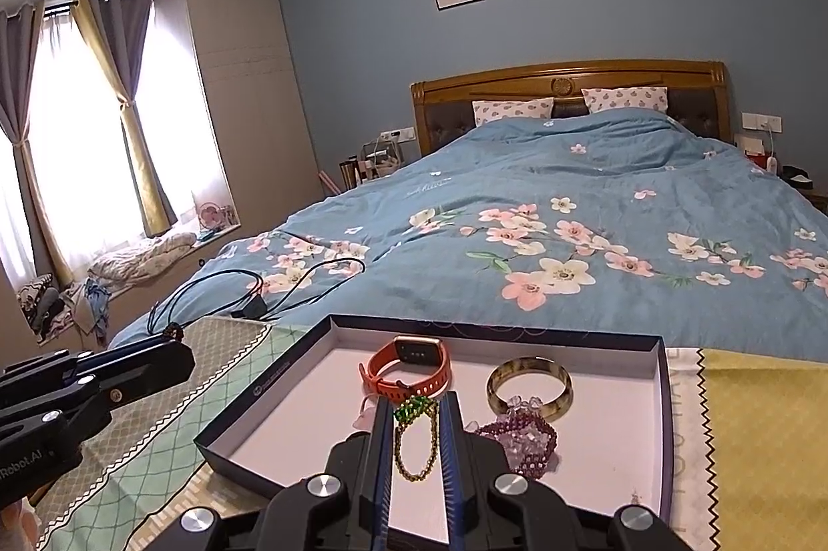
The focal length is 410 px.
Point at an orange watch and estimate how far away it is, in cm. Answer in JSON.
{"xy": [412, 350], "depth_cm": 33.6}
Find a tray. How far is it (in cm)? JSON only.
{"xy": [275, 434], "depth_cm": 29.7}
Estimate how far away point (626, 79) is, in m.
1.624
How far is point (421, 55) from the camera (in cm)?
214.2
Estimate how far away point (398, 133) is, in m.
2.474
